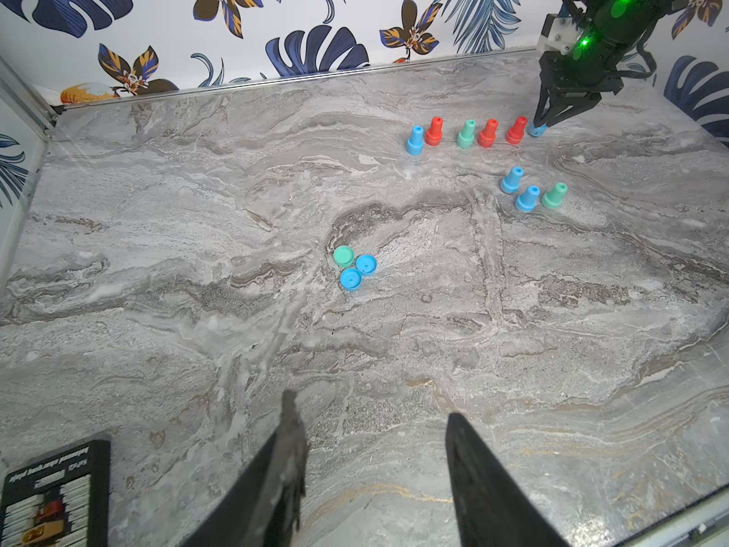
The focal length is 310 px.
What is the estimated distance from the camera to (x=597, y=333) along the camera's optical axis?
35.5cm

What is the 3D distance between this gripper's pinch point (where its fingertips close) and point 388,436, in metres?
0.23

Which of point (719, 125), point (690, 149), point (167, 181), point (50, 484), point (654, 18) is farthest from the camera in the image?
point (719, 125)

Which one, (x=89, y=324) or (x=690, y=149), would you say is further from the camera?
(x=690, y=149)

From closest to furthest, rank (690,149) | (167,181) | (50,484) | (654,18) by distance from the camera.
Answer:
(50,484) → (654,18) → (167,181) → (690,149)

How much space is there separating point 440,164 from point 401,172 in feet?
0.22

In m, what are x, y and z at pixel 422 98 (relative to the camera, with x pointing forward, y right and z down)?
(0.560, 0.109, -0.310)

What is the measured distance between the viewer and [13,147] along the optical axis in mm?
466

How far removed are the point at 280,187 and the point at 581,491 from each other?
0.47m

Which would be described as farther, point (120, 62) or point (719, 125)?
point (719, 125)

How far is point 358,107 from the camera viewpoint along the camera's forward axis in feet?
1.78

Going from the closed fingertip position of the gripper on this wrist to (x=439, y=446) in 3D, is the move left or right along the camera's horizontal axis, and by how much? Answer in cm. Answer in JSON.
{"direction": "right", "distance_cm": 7.0}

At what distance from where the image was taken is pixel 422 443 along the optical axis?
302mm

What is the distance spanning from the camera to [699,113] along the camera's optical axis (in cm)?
60.0

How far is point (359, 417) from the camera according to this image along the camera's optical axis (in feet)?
1.02

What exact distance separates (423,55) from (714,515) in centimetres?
76.5

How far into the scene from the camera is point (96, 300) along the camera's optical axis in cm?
36.2

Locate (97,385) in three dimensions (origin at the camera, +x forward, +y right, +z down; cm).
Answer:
(32.1, -26.4, 10.4)

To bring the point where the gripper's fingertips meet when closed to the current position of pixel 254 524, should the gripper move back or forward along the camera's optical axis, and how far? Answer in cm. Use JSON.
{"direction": "back", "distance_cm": 3.3}

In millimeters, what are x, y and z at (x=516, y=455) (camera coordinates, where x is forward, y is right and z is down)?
(299, 147, 163)

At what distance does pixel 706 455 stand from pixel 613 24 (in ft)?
1.48

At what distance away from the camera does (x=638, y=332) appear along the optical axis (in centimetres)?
35.5

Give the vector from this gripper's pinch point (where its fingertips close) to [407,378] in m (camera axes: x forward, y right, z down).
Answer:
(0.231, 0.042, 0.057)

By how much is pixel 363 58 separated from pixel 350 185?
1.100 feet

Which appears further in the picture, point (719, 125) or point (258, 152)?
point (719, 125)

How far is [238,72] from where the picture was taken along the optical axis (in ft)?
1.89

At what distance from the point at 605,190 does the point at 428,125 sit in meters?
0.30
